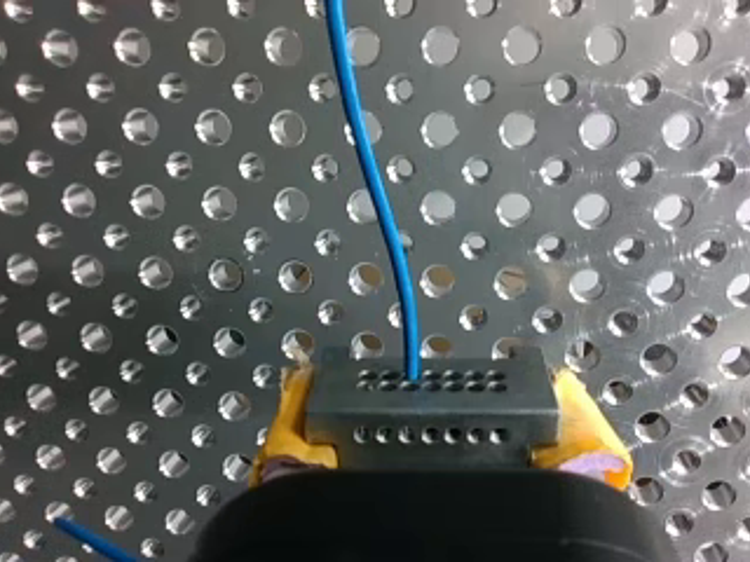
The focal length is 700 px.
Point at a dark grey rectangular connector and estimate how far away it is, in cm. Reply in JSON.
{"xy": [467, 417], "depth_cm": 12.6}
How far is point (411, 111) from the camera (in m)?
0.182
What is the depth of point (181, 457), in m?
0.221
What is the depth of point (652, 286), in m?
0.188
